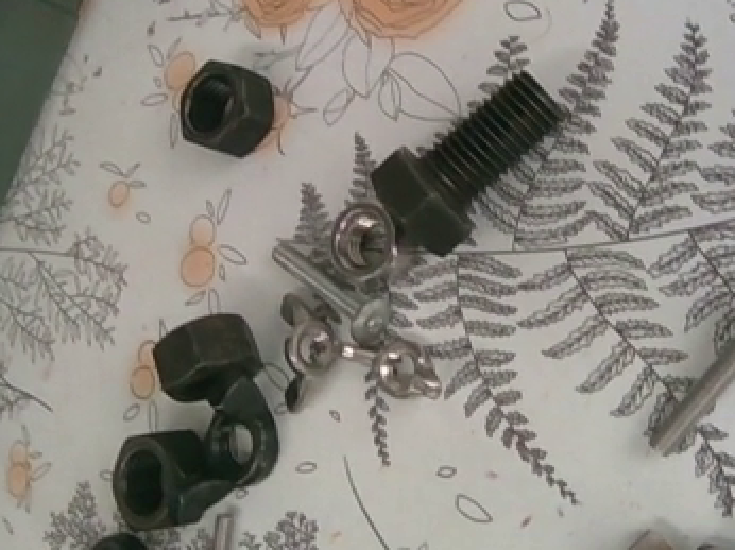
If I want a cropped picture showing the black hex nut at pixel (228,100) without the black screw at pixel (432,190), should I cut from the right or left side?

Right.

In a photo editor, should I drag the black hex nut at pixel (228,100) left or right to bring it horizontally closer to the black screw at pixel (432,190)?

Right.

